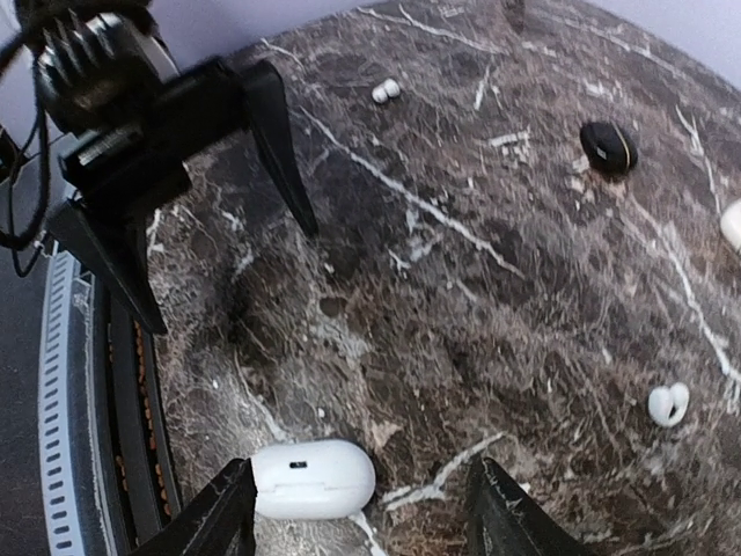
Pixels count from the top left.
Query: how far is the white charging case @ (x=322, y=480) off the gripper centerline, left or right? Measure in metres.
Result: 0.018 to the left
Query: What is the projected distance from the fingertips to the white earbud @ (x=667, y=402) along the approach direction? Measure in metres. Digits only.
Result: 0.055
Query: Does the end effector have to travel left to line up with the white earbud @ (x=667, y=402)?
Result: No.
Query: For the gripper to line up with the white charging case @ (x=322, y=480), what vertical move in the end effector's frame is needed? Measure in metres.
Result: 0.068 down
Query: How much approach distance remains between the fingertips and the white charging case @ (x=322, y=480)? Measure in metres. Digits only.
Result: 0.048
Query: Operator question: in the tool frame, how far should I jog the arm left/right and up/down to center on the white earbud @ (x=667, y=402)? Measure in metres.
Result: 0.164 to the right and 0.041 down
